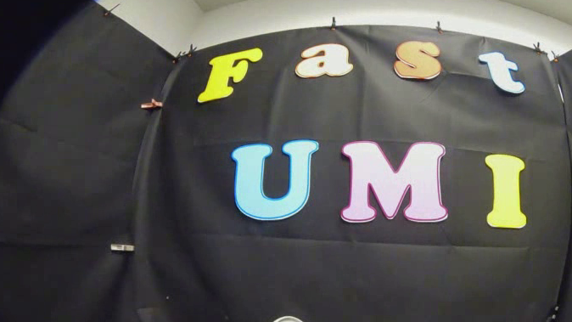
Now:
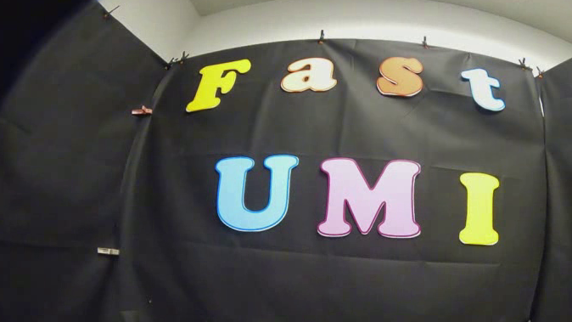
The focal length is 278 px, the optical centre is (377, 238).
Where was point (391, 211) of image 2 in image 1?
[417, 194]
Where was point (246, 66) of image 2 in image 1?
[258, 55]
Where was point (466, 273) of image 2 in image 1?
[495, 257]
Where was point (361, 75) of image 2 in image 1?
[378, 59]
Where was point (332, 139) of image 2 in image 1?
[352, 123]
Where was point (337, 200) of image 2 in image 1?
[360, 184]
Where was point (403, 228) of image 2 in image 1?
[430, 212]
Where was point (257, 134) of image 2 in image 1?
[274, 121]
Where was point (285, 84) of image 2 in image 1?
[300, 70]
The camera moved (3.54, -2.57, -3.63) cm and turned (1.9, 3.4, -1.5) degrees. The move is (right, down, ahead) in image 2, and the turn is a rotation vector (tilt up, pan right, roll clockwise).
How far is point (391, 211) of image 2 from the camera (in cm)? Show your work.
Same point in image 1: (417, 194)
Lens distortion: too large to triangulate
Depth ≈ 99.3 cm
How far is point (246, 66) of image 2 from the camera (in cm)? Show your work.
Same point in image 1: (258, 55)
Lens distortion: too large to triangulate
Depth ≈ 94.8 cm
